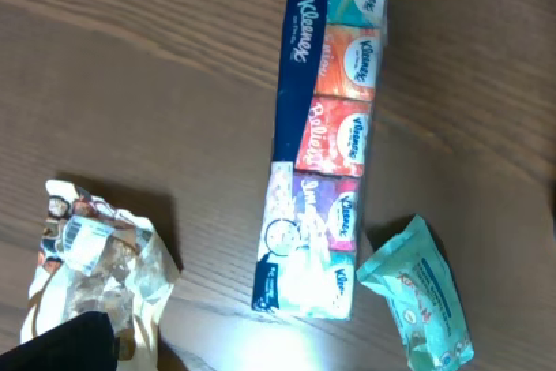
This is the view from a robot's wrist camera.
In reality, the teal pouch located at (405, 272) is 0.055 m wide.
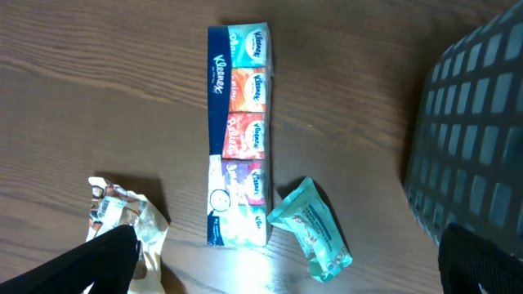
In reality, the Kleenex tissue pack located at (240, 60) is 0.070 m wide.
